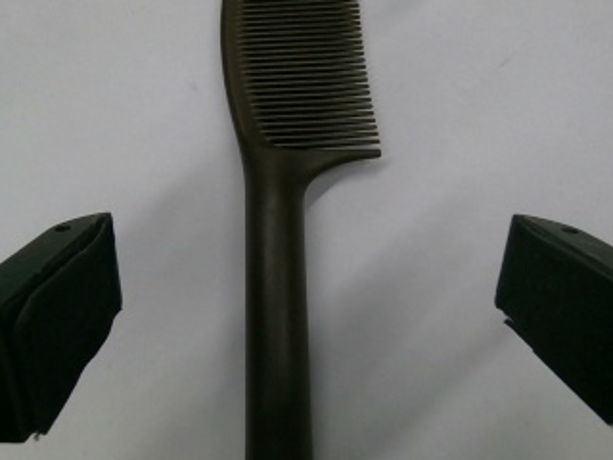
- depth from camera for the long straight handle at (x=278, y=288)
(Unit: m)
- 0.126 meters.
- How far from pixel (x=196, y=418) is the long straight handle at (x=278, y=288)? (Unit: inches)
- 2.0 inches or so.
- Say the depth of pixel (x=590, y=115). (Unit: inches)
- Estimated at 5.6 inches.
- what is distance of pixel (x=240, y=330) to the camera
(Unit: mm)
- 134 millimeters.
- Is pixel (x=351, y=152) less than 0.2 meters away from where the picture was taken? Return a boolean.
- true
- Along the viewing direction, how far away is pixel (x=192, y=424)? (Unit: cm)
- Close to 12.9 centimeters.
